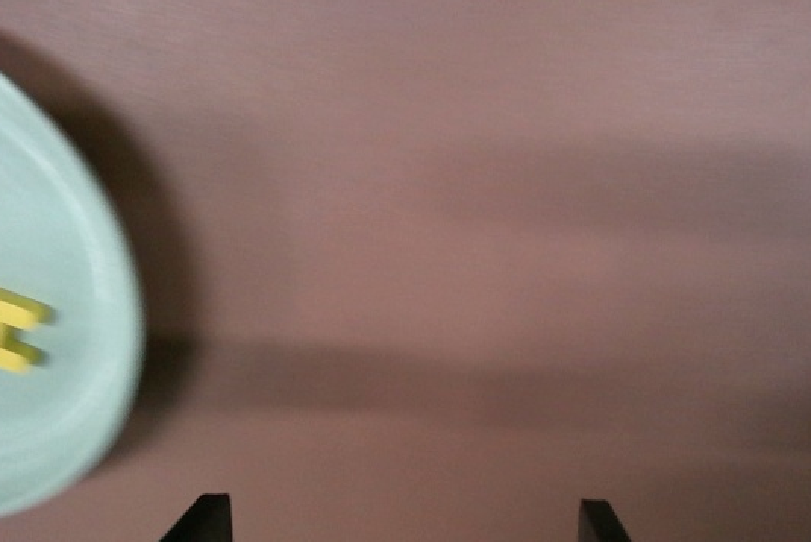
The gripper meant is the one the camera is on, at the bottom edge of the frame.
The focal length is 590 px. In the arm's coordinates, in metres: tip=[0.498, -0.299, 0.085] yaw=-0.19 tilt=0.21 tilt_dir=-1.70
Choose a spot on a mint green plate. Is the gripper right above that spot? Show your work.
Mint green plate: at (38, 234)
Going straight down, the gripper lands at: (415, 386)
Gap right in the picture: about -0.142 m
Gap up in the picture: about 0.070 m
Picture right, in the arm's axes = (cos(yaw), sin(yaw)) = (cos(-0.19), sin(-0.19)) = (0.982, -0.189)
Picture up, in the arm's axes = (-sin(yaw), cos(yaw)) = (0.189, 0.982)
Move = gap right * picture right + gap up * picture up = -0.142 * (0.982, -0.189) + 0.070 * (0.189, 0.982) = (-0.126, 0.096) m
Goal = tip + move = (0.498, -0.299) + (-0.126, 0.096) = (0.372, -0.203) m
Distance to move = sqrt((-0.126)^2 + 0.096^2) = 0.158 m
Lined up (within 0.02 m)? 0.158 >= 0.02, so no
